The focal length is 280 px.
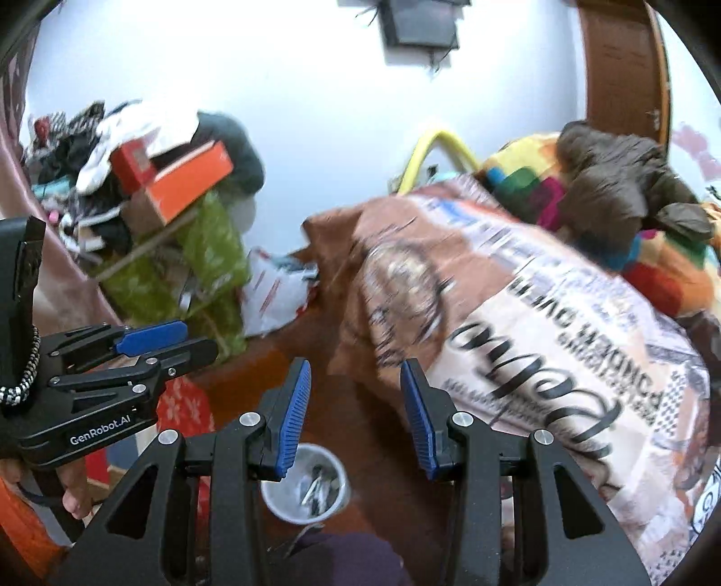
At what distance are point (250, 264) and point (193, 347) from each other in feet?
2.925

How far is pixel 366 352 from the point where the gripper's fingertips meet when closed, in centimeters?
34.7

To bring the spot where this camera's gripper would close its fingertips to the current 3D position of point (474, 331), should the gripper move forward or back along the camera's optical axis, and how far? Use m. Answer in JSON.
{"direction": "forward", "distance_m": 0.225}

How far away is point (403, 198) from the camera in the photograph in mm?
564

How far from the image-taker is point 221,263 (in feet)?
2.259

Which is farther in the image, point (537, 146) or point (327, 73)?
point (327, 73)

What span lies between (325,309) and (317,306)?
42 mm

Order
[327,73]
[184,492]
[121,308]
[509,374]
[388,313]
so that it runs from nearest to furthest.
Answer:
[184,492], [509,374], [388,313], [121,308], [327,73]

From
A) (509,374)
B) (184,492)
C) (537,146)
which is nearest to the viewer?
(184,492)

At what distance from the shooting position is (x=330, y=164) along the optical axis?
1.131m

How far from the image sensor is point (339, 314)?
596mm

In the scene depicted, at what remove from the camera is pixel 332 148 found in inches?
42.88

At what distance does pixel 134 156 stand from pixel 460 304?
28.34 inches

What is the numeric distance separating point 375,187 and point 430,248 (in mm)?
944

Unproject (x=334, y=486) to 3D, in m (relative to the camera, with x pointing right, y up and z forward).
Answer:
(-0.046, -0.484, 0.597)

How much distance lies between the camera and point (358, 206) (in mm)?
577

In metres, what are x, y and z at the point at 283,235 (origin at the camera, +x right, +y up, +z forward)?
(-0.321, 0.290, 1.246)

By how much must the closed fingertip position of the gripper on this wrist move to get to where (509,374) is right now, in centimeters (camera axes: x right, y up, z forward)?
(19.8, -6.0, 17.2)

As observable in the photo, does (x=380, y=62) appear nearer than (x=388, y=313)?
No

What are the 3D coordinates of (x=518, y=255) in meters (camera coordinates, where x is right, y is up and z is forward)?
(0.308, 0.078, 0.443)

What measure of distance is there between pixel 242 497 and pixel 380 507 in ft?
2.333

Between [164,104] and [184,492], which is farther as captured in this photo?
[164,104]

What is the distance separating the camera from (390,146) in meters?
1.185

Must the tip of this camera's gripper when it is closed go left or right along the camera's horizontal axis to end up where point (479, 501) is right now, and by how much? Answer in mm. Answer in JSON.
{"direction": "right", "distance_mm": 28}

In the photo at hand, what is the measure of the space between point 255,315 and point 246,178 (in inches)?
19.98

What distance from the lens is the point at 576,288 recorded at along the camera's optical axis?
354 millimetres

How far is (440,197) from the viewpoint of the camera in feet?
2.245
